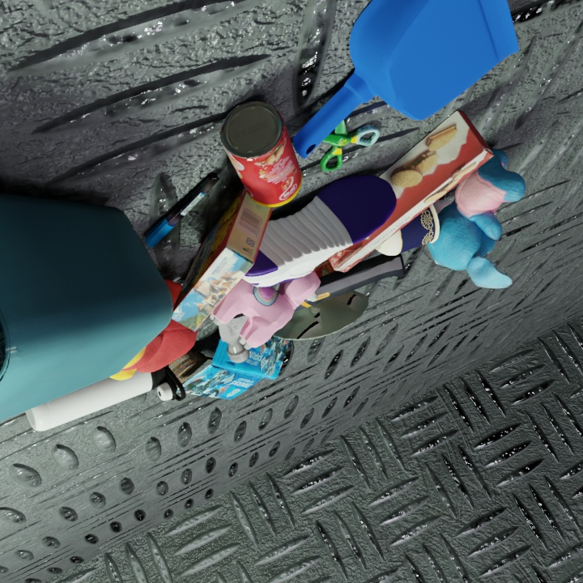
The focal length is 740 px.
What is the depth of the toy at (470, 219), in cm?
113.6
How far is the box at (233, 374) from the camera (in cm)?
134.5
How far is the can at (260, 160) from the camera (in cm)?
79.3
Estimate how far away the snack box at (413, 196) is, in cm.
105.0
